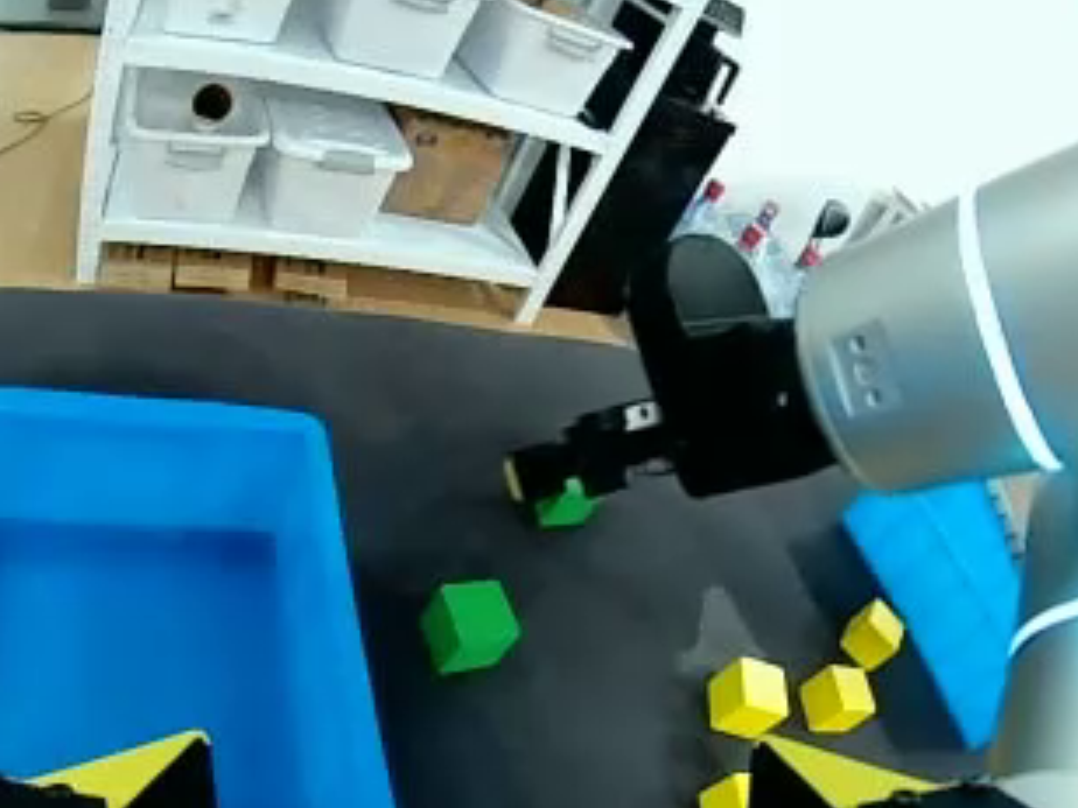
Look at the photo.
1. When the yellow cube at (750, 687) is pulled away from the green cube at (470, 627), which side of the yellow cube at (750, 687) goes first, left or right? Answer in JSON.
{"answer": "right"}
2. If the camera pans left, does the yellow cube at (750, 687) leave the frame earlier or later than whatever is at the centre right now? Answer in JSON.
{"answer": "earlier"}
